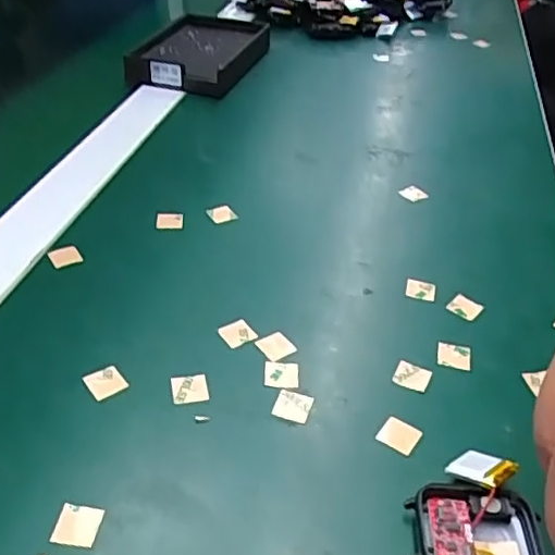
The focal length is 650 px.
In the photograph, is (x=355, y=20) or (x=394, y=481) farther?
(x=355, y=20)

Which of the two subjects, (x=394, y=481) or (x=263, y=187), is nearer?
(x=394, y=481)

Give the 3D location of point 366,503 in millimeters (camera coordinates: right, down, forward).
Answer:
(34, 87, 253)

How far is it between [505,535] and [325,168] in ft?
0.931

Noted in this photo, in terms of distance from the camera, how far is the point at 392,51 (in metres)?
0.662

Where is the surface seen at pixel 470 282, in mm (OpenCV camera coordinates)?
(107, 3, 362)

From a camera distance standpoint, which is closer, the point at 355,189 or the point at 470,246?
the point at 470,246

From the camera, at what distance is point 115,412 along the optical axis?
0.277 m

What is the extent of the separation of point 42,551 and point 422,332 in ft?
0.648

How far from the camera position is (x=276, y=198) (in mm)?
429

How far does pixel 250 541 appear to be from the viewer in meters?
0.236

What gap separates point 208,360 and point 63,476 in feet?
0.268

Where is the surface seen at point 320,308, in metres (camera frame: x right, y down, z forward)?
(0.022, 0.016, 0.340)

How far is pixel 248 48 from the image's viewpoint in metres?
0.600

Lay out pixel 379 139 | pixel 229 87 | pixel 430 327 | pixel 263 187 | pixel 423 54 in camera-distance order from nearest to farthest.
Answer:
pixel 430 327 < pixel 263 187 < pixel 379 139 < pixel 229 87 < pixel 423 54

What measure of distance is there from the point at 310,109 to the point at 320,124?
0.132 feet

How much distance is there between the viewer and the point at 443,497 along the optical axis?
247mm

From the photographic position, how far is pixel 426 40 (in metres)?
0.707

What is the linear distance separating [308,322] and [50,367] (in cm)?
12.5

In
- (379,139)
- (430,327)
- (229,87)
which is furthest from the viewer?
(229,87)

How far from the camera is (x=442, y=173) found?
470 mm

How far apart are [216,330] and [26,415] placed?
94 mm

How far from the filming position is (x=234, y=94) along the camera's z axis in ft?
1.821
